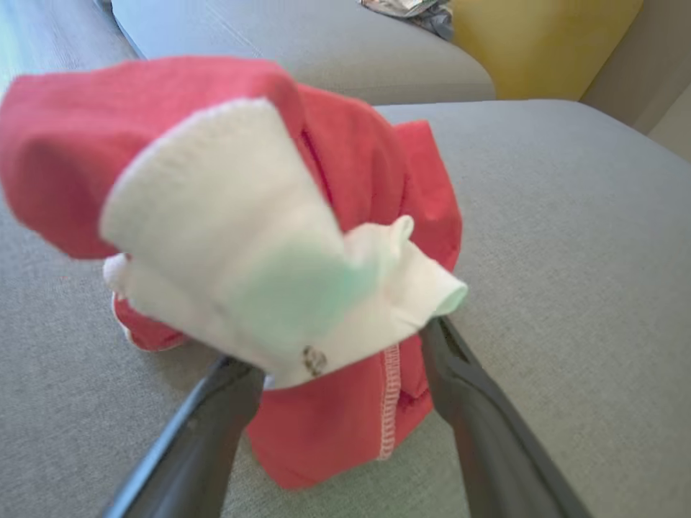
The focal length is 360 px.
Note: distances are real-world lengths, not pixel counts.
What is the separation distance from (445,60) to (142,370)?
63.8cm

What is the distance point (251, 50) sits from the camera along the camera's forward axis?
1.777ft

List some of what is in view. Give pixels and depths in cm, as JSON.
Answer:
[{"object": "seat", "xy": [602, 252], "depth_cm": 29.0}]

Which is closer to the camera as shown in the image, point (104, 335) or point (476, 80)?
point (104, 335)

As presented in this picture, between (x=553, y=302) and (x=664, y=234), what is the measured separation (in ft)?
0.602

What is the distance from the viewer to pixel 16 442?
14.4cm

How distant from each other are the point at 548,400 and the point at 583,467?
0.109 ft

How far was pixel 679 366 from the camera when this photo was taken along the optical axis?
0.228 meters

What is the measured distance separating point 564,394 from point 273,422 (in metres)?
0.165

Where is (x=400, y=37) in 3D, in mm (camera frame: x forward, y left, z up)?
(616, -96, 385)

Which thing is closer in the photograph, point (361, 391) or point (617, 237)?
point (361, 391)

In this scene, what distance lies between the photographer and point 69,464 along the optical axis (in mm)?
141

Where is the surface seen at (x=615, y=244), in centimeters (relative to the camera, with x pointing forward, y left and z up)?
(30.0, -22.8, 1.2)

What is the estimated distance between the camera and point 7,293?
18.8cm

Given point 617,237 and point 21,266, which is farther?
point 617,237

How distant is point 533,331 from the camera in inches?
8.70

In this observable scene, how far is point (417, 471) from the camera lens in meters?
0.158

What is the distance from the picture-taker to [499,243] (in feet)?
0.884
